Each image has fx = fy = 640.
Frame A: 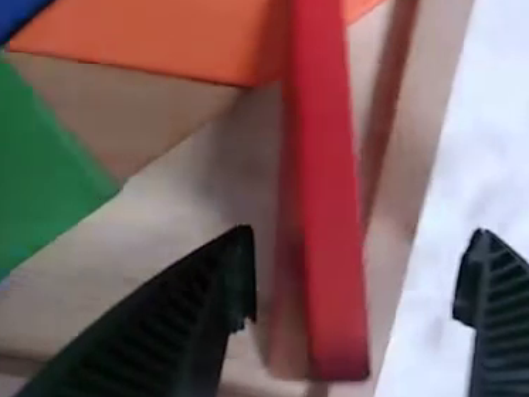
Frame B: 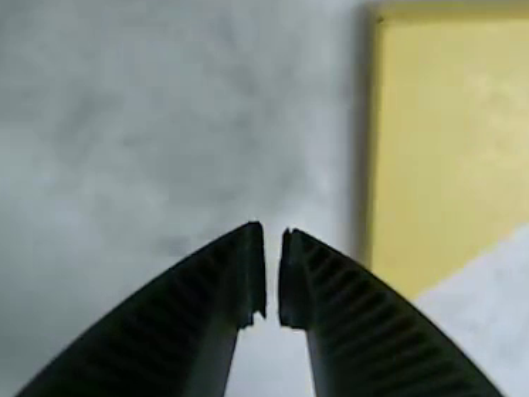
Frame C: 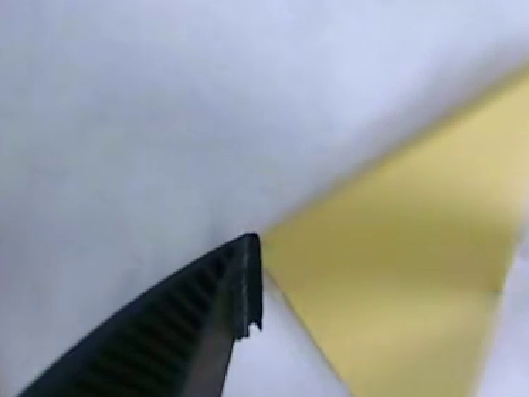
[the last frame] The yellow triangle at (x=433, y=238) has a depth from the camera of 4.8 inches.
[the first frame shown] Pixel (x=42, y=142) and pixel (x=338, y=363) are 2.9 inches apart.
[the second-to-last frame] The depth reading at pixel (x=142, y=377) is 3.6 inches.
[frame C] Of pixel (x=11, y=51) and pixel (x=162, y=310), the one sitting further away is pixel (x=11, y=51).
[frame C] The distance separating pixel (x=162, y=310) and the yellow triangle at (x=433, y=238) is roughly 2.1 inches.
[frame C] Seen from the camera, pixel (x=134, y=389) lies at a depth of 3.5 inches.
